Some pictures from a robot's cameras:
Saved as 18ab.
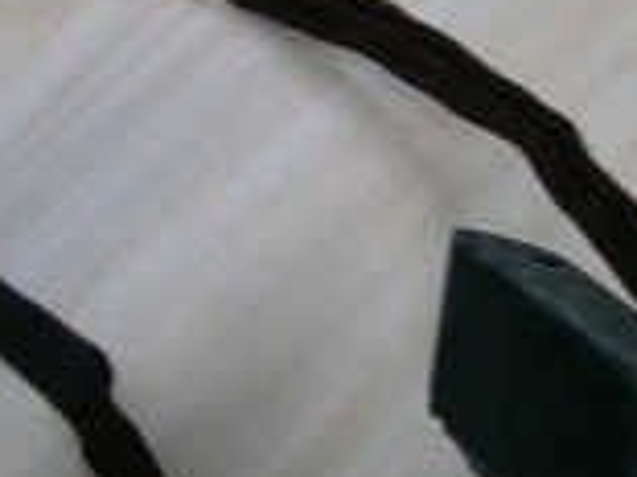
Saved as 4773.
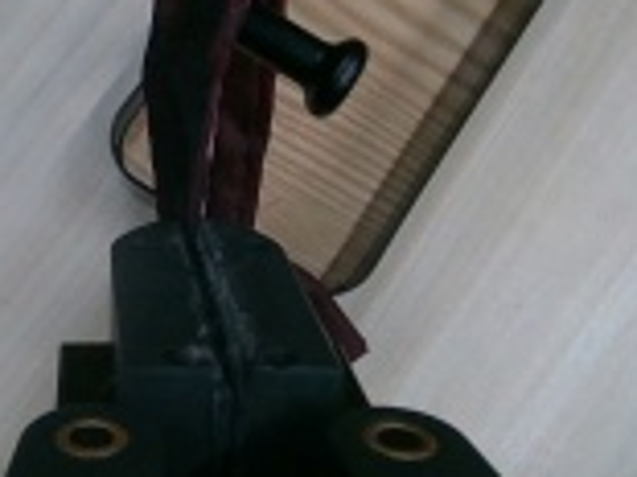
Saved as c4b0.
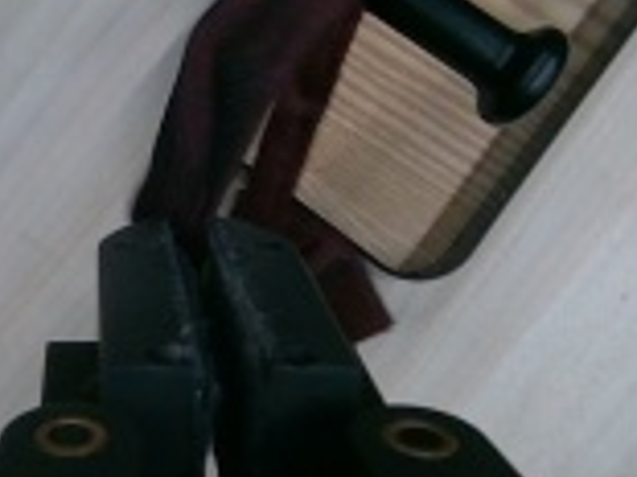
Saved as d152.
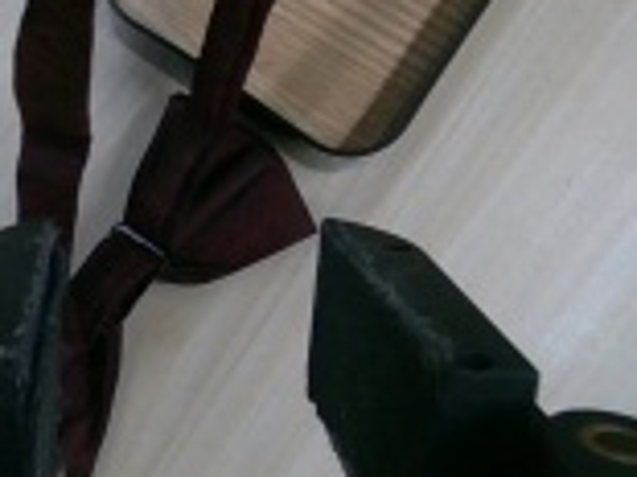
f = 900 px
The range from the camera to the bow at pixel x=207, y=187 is 0.264m.
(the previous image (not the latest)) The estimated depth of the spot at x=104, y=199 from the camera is 0.289m.
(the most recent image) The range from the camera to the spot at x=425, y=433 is 0.079m.
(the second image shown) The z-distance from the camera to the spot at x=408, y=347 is 0.330m.
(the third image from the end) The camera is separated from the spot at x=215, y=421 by 0.081m.
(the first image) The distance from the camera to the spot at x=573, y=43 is 0.200m.
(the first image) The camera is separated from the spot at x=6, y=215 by 0.157m.
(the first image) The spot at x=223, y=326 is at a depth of 0.159m.
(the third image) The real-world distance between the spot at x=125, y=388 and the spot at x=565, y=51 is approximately 0.069m.
